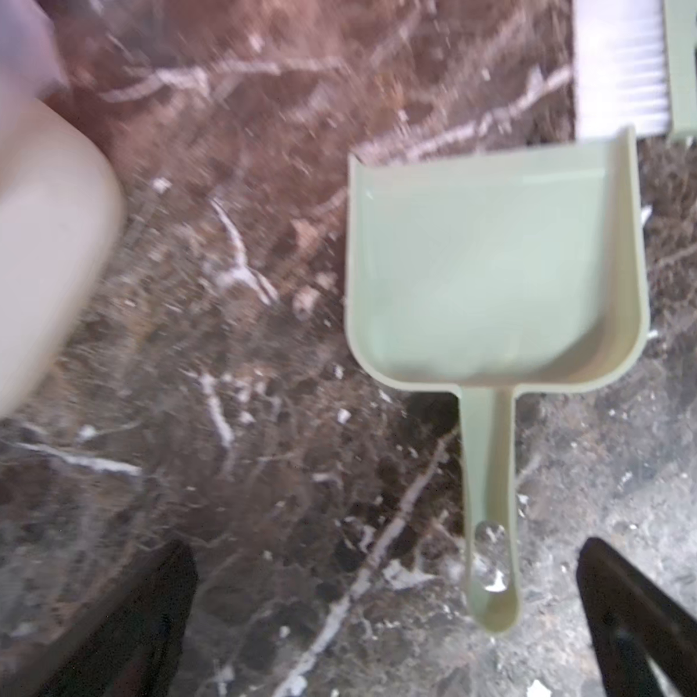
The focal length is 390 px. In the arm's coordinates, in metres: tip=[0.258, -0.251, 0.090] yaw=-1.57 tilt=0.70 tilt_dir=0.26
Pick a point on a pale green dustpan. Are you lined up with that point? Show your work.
Pale green dustpan: at (493, 266)
Spot straight below the gripper: (418, 498)
Offset right in the picture ≈ 0.038 m
Offset up in the picture ≈ 0.099 m
Picture right, in the arm's axes = (cos(yaw), sin(yaw)) = (cos(-1.57), sin(-1.57)) = (0.001, -1.000)
Picture up, in the arm's axes = (-sin(yaw), cos(yaw)) = (1.000, 0.001)
Move = offset right × picture right + offset up × picture up = 0.038 × (0.001, -1.000) + 0.099 × (1.000, 0.001) = (0.099, -0.038) m
New position = tip + move = (0.258, -0.251) + (0.099, -0.038) = (0.357, -0.289) m
Length of the move = √(0.099² + (-0.038)²) = 0.106 m
Lined up (within 0.02 m)? 0.106 ≥ 0.02, so no
